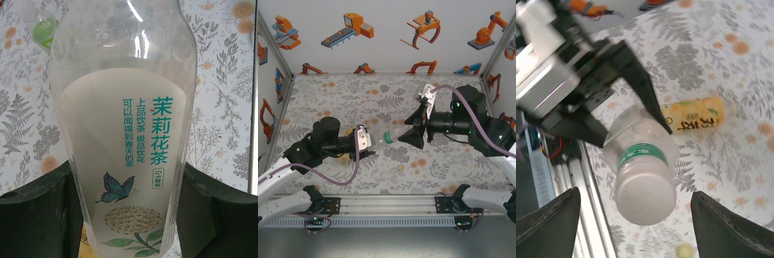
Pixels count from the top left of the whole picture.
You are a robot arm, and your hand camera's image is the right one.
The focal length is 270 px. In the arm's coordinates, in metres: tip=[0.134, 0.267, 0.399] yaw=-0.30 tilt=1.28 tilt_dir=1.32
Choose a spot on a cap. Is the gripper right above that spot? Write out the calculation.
Cap: pixel (644, 192)
Where the gripper would land: (642, 207)
Offset right in the image ≈ 0.002 m
Offset up in the image ≈ 0.008 m
Image right, in the arm's axes = (cos(yaw), sin(yaw)) = (cos(-0.30), sin(-0.30)) = (0.955, -0.296)
Image up, in the arm's axes = (-sin(yaw), cos(yaw)) = (0.296, 0.955)
Move = offset right · image right + offset up · image up = 0.002 · (0.955, -0.296) + 0.008 · (0.296, 0.955) = (0.004, 0.007) m
Goal = tip + move = (0.134, 0.267) + (0.004, 0.007) = (0.138, 0.274) m
Length of the move = √(0.004² + 0.007²) = 0.008 m
Lined up (within 0.02 m)? 0.008 < 0.02, so yes
